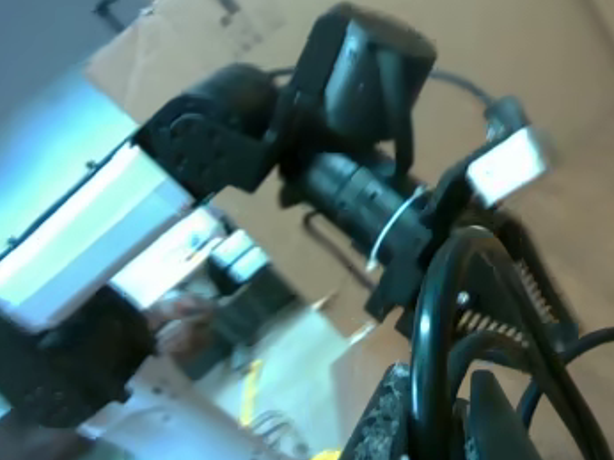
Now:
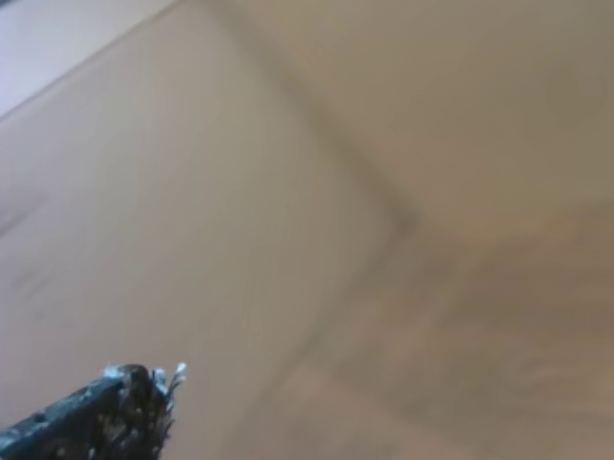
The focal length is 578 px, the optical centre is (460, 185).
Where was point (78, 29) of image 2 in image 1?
out of view
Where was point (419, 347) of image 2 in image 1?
out of view
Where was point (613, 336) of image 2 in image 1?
out of view
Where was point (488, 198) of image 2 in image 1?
out of view
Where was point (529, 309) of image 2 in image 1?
out of view
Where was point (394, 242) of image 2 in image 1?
[609, 131]
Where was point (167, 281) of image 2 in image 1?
hidden
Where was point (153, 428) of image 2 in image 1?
on the gripper
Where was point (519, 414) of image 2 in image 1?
out of view
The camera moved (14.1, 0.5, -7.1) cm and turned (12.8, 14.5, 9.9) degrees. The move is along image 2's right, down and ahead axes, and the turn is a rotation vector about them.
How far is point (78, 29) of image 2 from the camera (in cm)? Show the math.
Same point in image 1: out of view, so can't triangulate
Depth ~ 103.7 cm
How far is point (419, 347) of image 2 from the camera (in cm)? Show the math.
Same point in image 1: out of view, so can't triangulate
Depth ~ 83.1 cm
